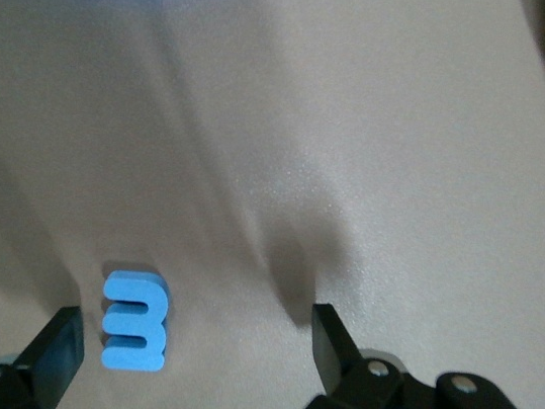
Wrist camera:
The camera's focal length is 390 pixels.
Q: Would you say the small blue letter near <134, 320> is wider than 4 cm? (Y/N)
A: N
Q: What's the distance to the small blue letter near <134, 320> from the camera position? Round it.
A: 15 cm
